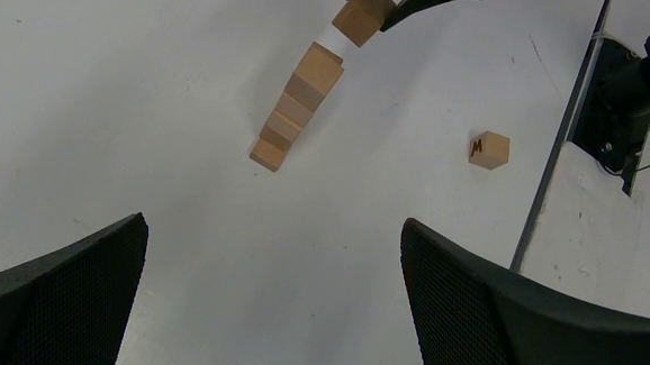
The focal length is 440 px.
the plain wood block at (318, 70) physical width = 3.0 centimeters
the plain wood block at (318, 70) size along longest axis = 4.5 centimeters
